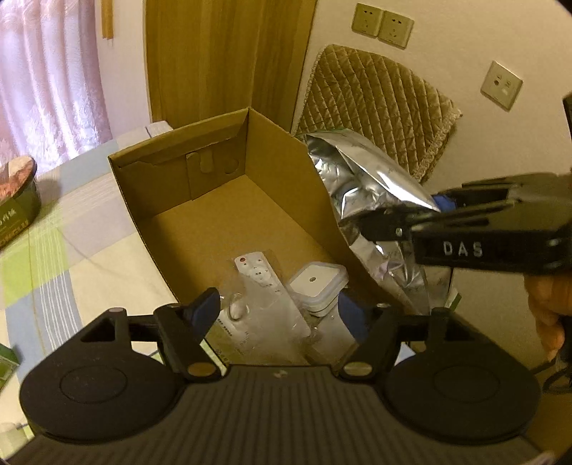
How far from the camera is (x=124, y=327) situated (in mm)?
75

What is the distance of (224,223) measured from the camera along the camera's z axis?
0.388 m

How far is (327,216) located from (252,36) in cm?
54.0

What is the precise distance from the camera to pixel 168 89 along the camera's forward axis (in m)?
0.514

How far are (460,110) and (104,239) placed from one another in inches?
28.63

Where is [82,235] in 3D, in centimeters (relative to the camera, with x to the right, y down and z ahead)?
(-30.8, 1.3, 33.1)

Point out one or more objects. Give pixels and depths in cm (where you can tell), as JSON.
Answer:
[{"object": "small white square lidded container", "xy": [316, 284], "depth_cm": 29.3}, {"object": "open brown cardboard box", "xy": [214, 200], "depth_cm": 41.2}, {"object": "clear bag", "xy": [261, 282]}]

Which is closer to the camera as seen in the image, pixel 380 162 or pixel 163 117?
pixel 380 162

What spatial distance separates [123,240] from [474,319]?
97.9 cm

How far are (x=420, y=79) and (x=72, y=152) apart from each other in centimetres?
156.4

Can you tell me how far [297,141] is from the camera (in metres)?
0.319

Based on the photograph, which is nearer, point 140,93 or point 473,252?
point 473,252

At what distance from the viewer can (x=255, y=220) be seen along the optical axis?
0.399 meters

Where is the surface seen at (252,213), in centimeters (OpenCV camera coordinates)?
(-4.3, -2.2, 40.6)

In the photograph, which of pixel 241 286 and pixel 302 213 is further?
pixel 302 213

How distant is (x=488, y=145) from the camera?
46.6 cm

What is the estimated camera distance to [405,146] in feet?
1.889

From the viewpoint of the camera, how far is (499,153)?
451mm
